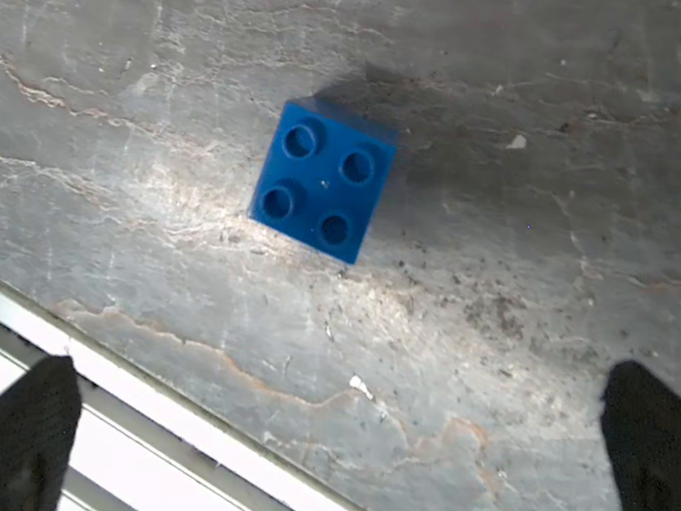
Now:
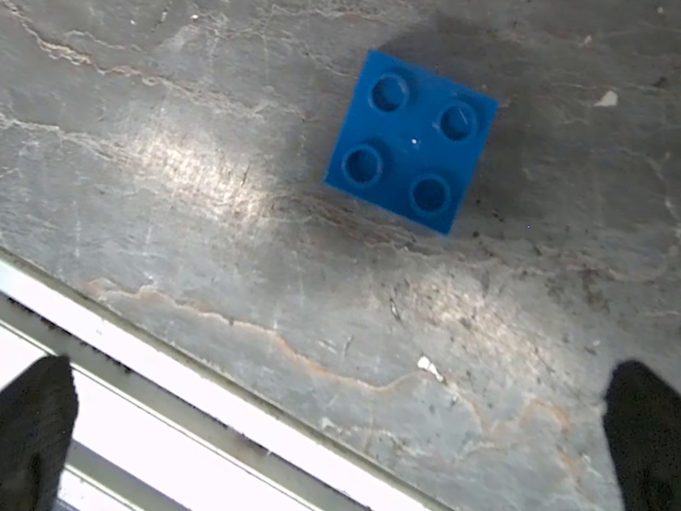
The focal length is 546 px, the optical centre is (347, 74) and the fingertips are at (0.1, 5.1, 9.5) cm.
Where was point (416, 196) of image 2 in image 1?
[323, 230]
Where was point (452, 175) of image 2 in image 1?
[354, 213]
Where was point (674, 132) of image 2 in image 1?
[578, 172]
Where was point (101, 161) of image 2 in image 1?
[71, 193]
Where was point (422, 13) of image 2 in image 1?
[353, 63]
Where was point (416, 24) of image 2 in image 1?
[347, 73]
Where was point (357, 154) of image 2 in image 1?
[273, 193]
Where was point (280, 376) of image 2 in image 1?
[226, 392]
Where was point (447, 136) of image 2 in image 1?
[349, 179]
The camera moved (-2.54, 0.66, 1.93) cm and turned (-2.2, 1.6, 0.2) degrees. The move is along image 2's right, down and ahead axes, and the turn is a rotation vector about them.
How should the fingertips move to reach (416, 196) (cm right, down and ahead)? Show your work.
In image 1: (323, 230)
Lens distortion: small
With the camera's turn undone = (323, 230) rotated by (2.2, -1.6, -0.2) degrees = (309, 208)
Parallax in x = 309 − 416 = -107 px
Pixels from centre = 309 − 347 = -38 px
Depth = (focal length × move right − pixels from centre × move ahead) ÷ parallax = (546 × (-2.54) − (-38) × 1.93) ÷ (-107) = (-1386.84 − (-73.34)) ÷ (-107) = -1313.5 ÷ (-107) = 12.3 cm
Right of the camera ≈ 1.5 cm
Down from the camera ≈ 2.6 cm
Offset = (right, down, depth) − fingertips = (1.5, 2.6, 12.3) − (0.1, 5.1, 9.5) = (1.4, -2.5, 2.8) cm
If I closed now, would that point be between the fingertips? no
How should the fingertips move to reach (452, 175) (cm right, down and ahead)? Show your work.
In image 1: (354, 213)
Lens distortion: small
With the camera's turn undone = (354, 213) rotated by (2.2, -1.6, -0.2) degrees = (339, 191)
Parallax in x = 339 − 452 = -113 px
Pixels from centre = 339 − 347 = -8 px
Depth = (focal length × move right − pixels from centre × move ahead) ÷ parallax = (546 × (-2.54) − (-8) × 1.93) ÷ (-113) = (-1386.84 − (-15.44)) ÷ (-113) = -1371.4 ÷ (-113) = 12.1 cm
Right of the camera = (x − centre x) × depth ÷ focal length = (452 − 347) × 12.1 ÷ 546 = 2.3 cm
Down from the camera = (y − centre y) × depth ÷ focal length = (175 − 74) × 12.1 ÷ 546 = 2.2 cm
Offset = (right, down, depth) − fingertips = (2.3, 2.2, 12.1) − (0.1, 5.1, 9.5) = (2.2, -2.9, 2.6) cm
If I closed now, would that point be between the fingertips? no
